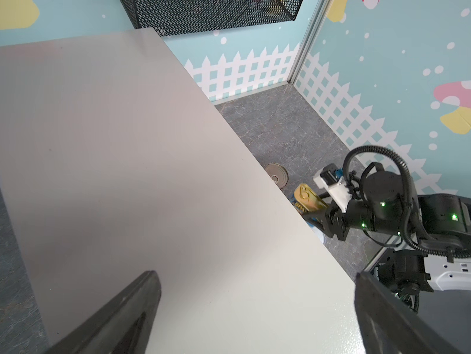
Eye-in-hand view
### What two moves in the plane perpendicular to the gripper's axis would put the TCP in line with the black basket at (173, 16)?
Go 132mm left and 155mm up.

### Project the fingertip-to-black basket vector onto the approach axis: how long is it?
About 344mm.

